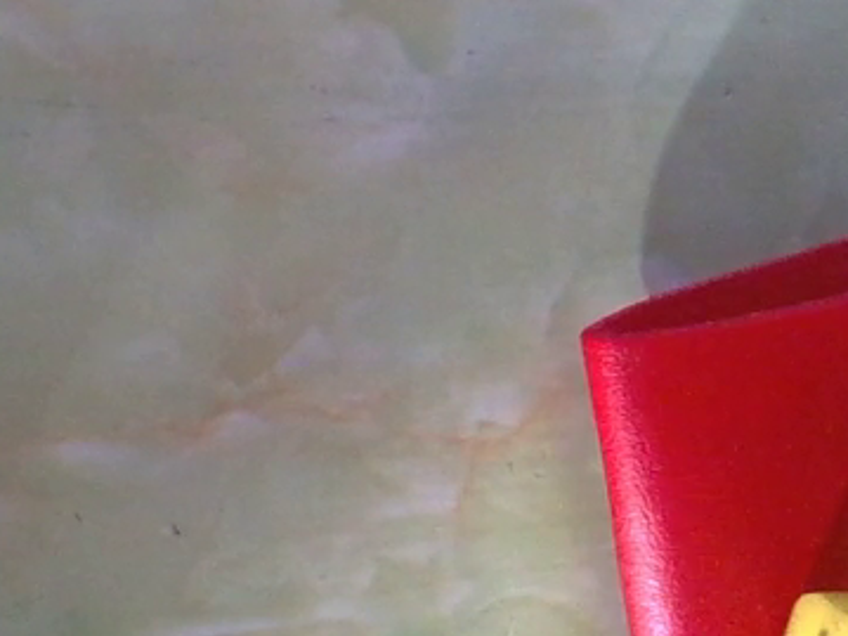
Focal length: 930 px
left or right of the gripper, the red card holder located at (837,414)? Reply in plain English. Aligning the TCP with the red card holder located at (837,414) requires a shift to the right.
